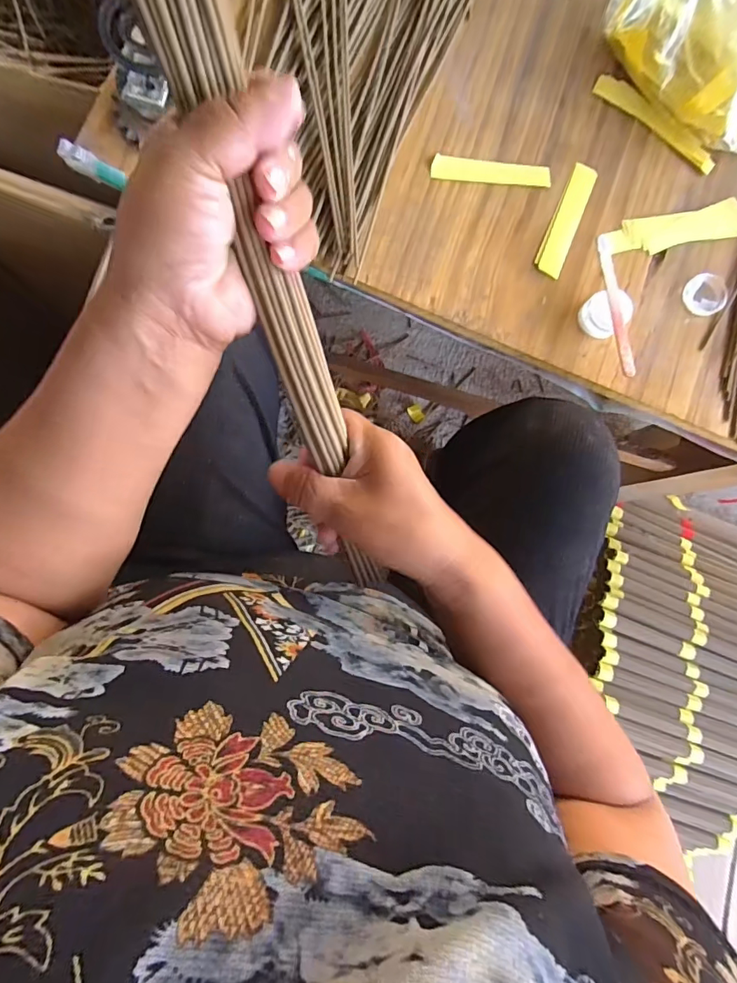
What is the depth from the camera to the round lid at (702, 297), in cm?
43.7
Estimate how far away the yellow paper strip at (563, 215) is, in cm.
42.7
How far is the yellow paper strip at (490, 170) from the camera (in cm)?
42.5
